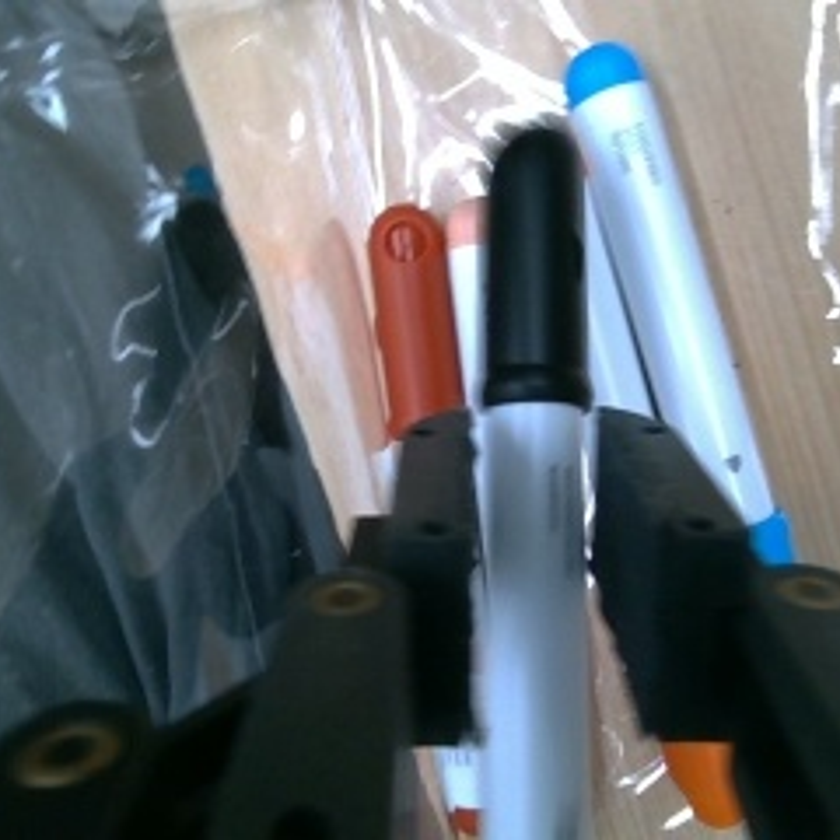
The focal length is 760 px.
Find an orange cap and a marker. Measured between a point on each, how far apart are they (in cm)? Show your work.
Orange cap: pixel (414, 337), depth ≈ 15.0 cm
Marker: pixel (610, 96), depth ≈ 13.5 cm
Difference across the image ≈ 5.5 cm
Depth difference = 15.0 − 13.5 = 1.5 cm
Distance = √(difference across the image² + depth difference²) = √(5.5² + 1.5²) = 5.7 cm
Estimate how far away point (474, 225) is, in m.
0.148
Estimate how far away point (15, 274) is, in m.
0.226
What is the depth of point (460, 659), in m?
0.073
